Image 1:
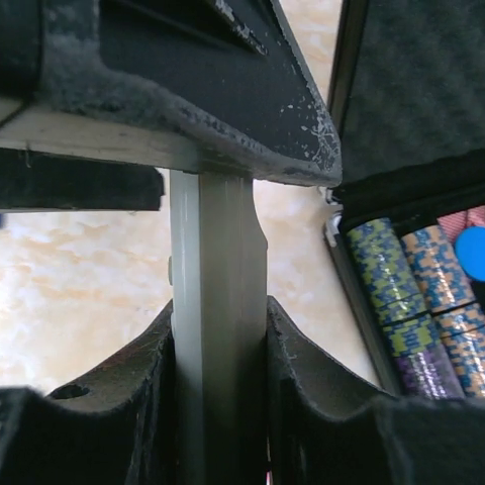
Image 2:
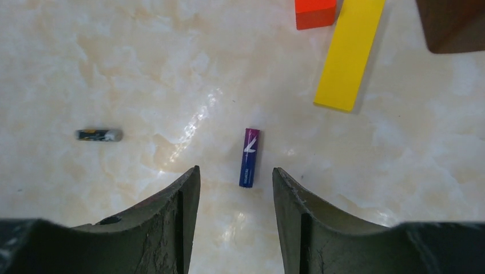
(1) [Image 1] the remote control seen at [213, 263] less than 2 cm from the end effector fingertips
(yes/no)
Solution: no
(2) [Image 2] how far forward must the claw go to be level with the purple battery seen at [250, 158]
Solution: ~2.4 cm
